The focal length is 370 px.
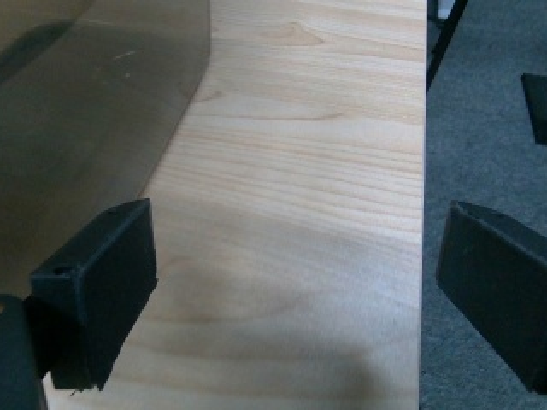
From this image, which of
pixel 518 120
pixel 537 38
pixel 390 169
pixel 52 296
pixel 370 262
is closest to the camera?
pixel 52 296

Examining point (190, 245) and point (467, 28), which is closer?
point (190, 245)

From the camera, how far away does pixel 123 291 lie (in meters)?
0.07

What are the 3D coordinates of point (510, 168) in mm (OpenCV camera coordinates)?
(611, -95, 980)

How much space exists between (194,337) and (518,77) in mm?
1401

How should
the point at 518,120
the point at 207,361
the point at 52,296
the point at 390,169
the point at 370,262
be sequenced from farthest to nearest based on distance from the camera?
the point at 518,120
the point at 390,169
the point at 370,262
the point at 207,361
the point at 52,296

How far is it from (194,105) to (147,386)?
0.14 metres

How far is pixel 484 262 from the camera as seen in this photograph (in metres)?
0.08

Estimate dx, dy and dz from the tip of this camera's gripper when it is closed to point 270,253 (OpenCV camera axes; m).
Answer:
(-0.005, 0.011, 0.035)

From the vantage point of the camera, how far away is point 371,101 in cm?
19.9

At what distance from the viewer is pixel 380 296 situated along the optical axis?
0.14 m

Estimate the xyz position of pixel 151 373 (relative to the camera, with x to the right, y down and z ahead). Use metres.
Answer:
(-0.041, 0.056, 0.121)

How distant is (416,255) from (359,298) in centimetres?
3.1

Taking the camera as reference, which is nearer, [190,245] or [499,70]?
[190,245]

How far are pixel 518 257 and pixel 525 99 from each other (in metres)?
1.31

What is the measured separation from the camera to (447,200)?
0.92 m

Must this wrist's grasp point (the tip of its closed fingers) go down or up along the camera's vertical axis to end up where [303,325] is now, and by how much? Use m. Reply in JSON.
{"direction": "down", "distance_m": 0.034}

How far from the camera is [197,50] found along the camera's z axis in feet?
0.63

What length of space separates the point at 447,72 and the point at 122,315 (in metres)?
1.34

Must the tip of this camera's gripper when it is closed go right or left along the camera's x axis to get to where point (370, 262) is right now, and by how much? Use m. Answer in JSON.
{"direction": "right", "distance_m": 0.033}

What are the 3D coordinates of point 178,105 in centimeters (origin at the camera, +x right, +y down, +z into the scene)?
(-4.7, -4.9, 18.1)

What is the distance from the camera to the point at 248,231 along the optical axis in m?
0.15

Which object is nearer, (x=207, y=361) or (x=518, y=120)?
(x=207, y=361)

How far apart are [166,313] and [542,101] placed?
131.0 centimetres

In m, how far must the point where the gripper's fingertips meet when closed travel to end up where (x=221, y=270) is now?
0.04

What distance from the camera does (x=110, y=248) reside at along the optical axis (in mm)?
69

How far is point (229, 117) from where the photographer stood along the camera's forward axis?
190 millimetres
